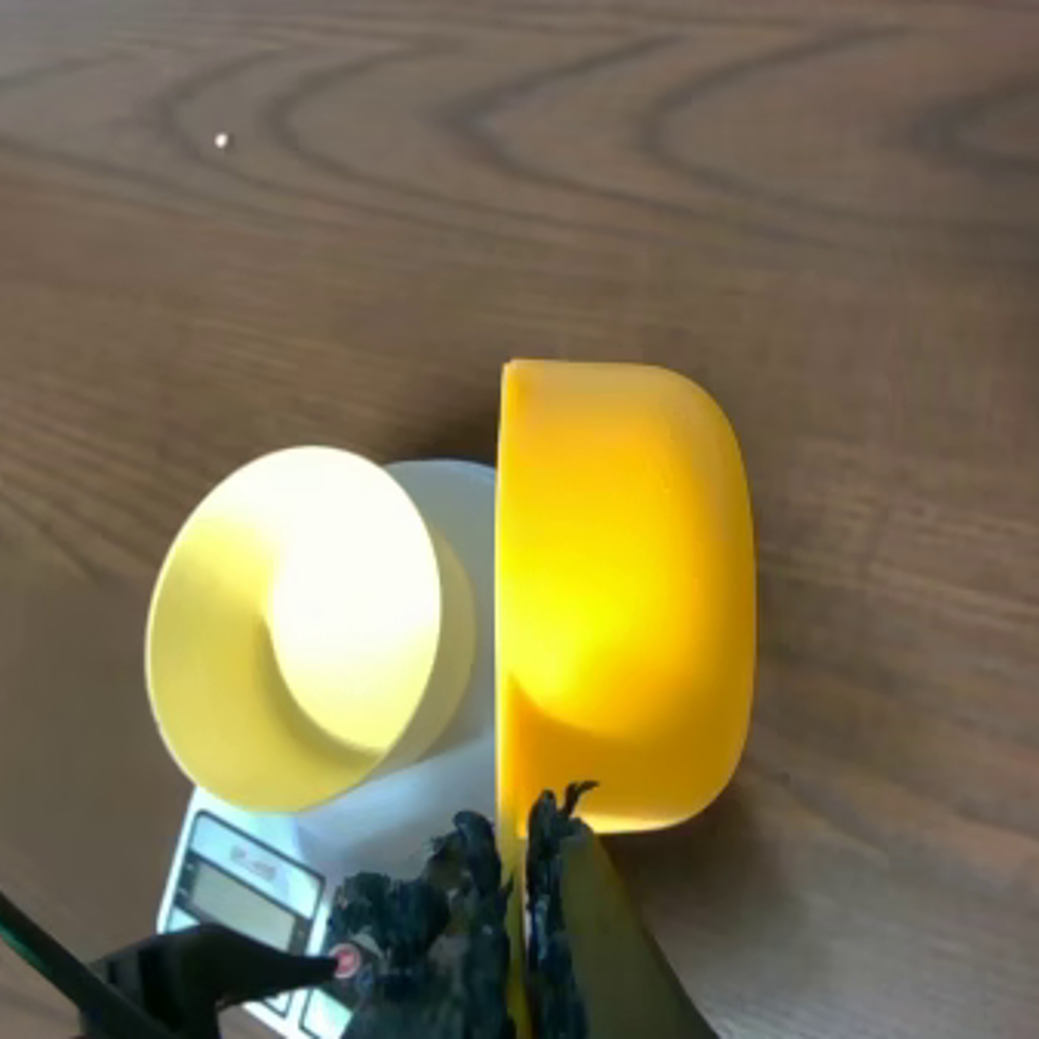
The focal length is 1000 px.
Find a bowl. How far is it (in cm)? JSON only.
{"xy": [315, 597], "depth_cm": 35.8}
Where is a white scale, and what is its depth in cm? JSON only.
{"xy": [259, 874], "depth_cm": 37.7}
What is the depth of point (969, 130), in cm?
34.0
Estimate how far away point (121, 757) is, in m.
0.447
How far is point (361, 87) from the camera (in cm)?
47.4
